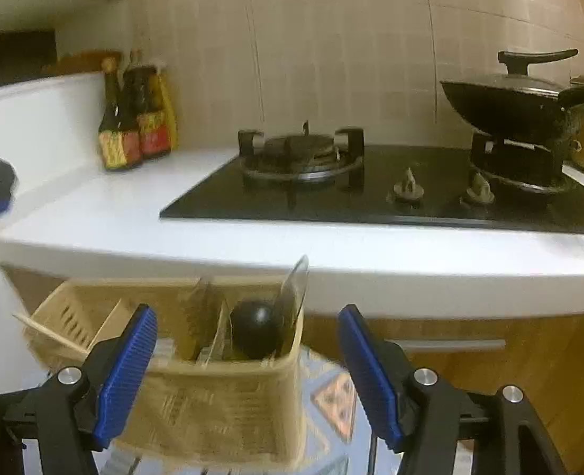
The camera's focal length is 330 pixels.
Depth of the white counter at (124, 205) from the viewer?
18.0 in
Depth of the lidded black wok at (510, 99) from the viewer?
14.6 in
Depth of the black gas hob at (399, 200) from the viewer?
15.5 in
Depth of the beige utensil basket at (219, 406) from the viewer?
6.5 in
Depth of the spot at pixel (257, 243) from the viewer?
12.8 in
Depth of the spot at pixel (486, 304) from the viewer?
10.5 in
